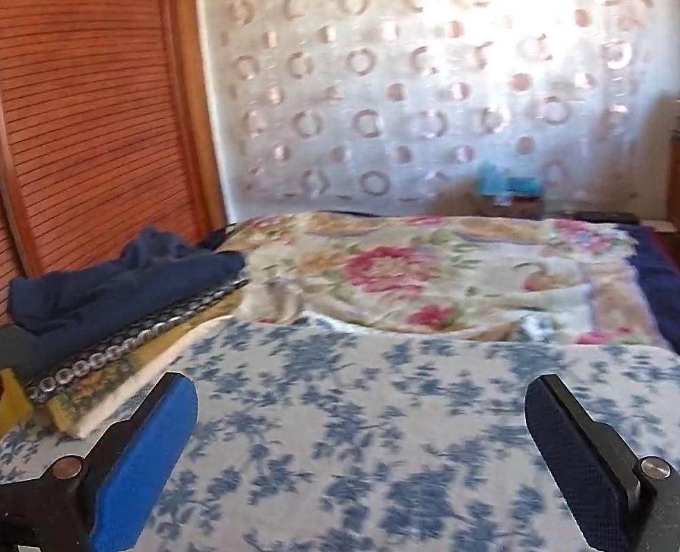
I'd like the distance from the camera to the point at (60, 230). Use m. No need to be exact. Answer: 0.9
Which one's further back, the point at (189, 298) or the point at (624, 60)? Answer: point at (624, 60)
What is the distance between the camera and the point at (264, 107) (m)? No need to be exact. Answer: 2.3
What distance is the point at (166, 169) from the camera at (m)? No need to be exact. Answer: 1.3
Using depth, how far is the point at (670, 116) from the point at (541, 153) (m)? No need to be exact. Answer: 0.8
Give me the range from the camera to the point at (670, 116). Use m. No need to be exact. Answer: 1.7
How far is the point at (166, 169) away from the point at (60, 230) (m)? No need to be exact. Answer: 0.5
